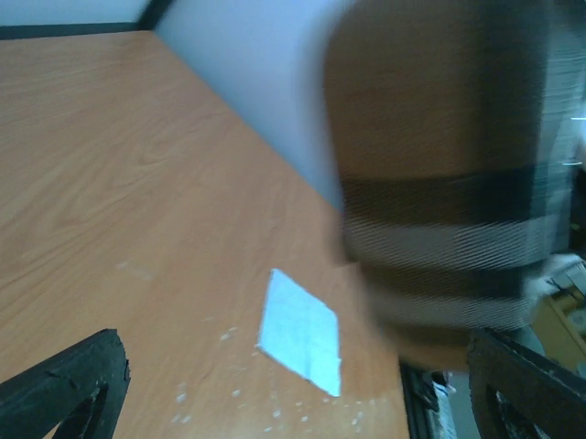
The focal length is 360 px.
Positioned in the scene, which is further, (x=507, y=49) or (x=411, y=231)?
(x=411, y=231)

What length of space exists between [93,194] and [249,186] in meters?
0.282

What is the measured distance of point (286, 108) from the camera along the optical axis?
0.778 metres

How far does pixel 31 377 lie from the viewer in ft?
0.222

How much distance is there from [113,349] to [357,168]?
0.258 ft

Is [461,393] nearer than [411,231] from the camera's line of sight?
No

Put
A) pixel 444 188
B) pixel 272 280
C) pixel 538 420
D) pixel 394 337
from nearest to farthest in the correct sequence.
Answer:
pixel 538 420, pixel 444 188, pixel 394 337, pixel 272 280

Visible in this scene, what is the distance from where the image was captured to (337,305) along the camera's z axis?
575 millimetres

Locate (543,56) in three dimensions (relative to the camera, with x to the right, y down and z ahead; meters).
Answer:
(0.055, -0.036, 0.077)

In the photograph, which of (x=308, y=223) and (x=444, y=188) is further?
(x=308, y=223)

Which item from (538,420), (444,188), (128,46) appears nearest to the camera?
(538,420)

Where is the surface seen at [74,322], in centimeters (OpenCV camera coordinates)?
(-16.6, 7.8, 27.3)

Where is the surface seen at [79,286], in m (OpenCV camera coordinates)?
(-0.174, 0.055, 0.293)

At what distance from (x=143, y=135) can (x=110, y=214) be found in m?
0.162

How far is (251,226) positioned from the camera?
536 mm

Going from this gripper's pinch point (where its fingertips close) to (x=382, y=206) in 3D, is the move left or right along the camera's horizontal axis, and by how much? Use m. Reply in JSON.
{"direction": "right", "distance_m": 0.025}

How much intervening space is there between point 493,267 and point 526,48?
58 millimetres

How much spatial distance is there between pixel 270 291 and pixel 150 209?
182 mm

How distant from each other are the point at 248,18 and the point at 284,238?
1.482 ft

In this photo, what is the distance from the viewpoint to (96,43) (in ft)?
1.757

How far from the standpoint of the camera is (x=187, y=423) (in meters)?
0.288

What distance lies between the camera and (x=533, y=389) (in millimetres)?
68

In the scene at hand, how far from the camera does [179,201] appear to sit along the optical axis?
1.477 feet

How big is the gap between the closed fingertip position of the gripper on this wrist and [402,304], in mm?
47

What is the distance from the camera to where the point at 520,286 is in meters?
0.107

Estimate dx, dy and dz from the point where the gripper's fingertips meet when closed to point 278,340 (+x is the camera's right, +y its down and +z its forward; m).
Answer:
(-0.015, 0.108, 0.331)

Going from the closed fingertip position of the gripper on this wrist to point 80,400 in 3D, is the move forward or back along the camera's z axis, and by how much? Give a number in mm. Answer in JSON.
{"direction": "back", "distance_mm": 19}
